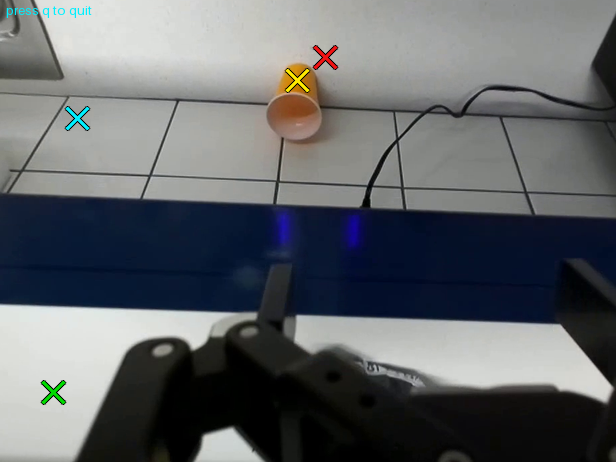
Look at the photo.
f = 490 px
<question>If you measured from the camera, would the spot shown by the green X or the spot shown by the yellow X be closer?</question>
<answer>the spot shown by the green X</answer>
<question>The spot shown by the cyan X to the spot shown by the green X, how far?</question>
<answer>583 mm</answer>
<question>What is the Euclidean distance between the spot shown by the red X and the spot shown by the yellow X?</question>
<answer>76 mm</answer>
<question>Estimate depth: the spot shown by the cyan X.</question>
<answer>874 mm</answer>
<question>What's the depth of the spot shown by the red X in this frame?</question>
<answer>829 mm</answer>
